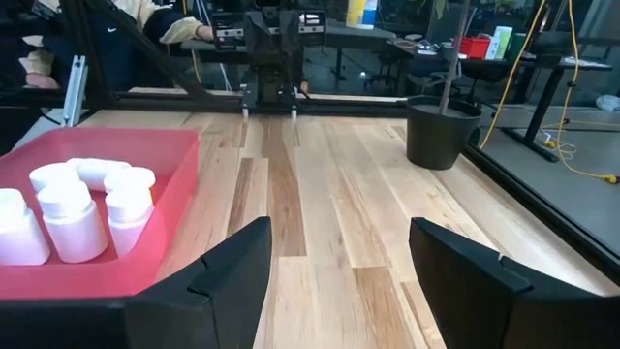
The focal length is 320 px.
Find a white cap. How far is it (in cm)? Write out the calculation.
Pixel: (63, 198)
Endpoints: (60, 183), (68, 215)
Size in pixels = √((68 − 60)² + (215 − 183)²) = 33 px
Real size ≈ 3.0 cm
Depth = focal length × real size / size in pixels = 320 × 3.0 / 33 = 29.1 cm
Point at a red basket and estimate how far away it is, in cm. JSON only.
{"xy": [158, 149], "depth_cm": 40.6}
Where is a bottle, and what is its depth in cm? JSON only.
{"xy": [72, 219], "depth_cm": 27.8}
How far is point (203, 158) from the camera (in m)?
0.508
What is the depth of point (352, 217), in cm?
39.7
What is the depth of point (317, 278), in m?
0.305
